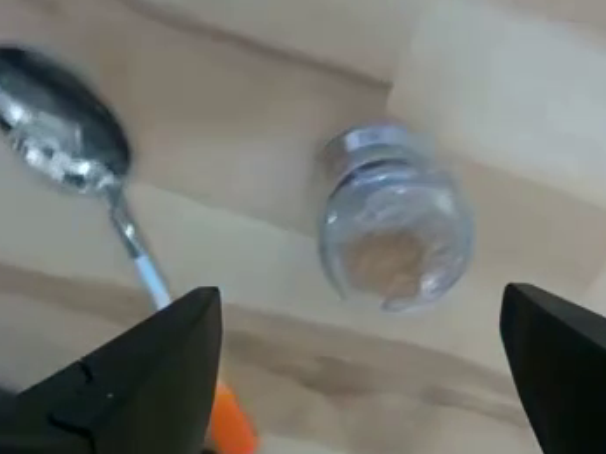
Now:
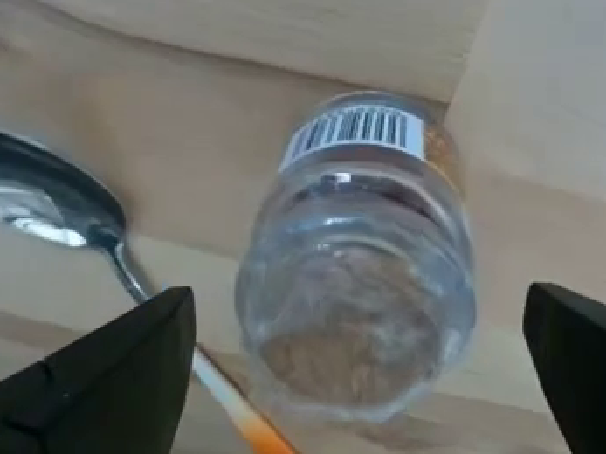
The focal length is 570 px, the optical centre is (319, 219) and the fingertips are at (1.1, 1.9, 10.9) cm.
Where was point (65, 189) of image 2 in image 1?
[95, 125]
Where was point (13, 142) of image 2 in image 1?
[67, 76]
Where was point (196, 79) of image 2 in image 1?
[206, 49]
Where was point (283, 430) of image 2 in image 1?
[230, 379]
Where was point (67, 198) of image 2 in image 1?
[94, 133]
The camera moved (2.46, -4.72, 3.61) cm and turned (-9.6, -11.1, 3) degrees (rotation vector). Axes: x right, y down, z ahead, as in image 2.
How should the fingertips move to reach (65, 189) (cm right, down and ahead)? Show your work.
Same point in image 1: (95, 125)
Lens distortion: small
With the camera's turn undone = (95, 125) rotated by (9.6, 11.1, -3) degrees = (202, 40)
Disparity in y = 40 − 189 = -149 px
Pixels from centre = 40 − 219 = -179 px
Depth = (focal length × move down − pixels from centre × move ahead) ÷ disparity = (570 × (-4.72) − (-179) × 3.61) ÷ (-149) = (-2690.4 − (-646.19)) ÷ (-149) = -2044.21 ÷ (-149) = 13.7 cm
Right of the camera = (x − centre x) × depth ÷ focal length = (65 − 319) × 13.7 ÷ 570 = -6.1 cm
Down from the camera = (y − centre y) × depth ÷ focal length = (189 − 219) × 13.7 ÷ 570 = -0.7 cm
From the fingertips = (right, down, depth) − fingertips = (-6.1, -0.7, 13.7) − (1.1, 1.9, 10.9) = (-7.2, -2.6, 2.8) cm
Is that point where the fingertips would close? no
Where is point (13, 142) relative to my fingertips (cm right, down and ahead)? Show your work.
Same point in image 1: (67, 76)
Lens distortion: small
With the camera's turn undone = (67, 76) rotated by (9.6, 11.1, -3) degrees = (171, -7)
Disparity in x = 171 − 13 = 158 px
Pixels from centre = 171 − 319 = -148 px
Depth = (focal length × move right − pixels from centre × move ahead) ÷ disparity = (570 × 2.46 − (-148) × 3.61) ÷ 158 = (1402.2 − (-534.28)) ÷ 158 = 1936.48 ÷ 158 = 12.3 cm
Right of the camera = (x − centre x) × depth ÷ focal length = (13 − 319) × 12.3 ÷ 570 = -6.6 cm
Down from the camera = (y − centre y) × depth ÷ focal length = (142 − 219) × 12.3 ÷ 570 = -1.7 cm
From the fingertips = (right, down, depth) − fingertips = (-6.6, -1.7, 12.3) − (1.1, 1.9, 10.9) = (-7.7, -3.6, 1.4) cm
Is that point where the fingertips would close? no
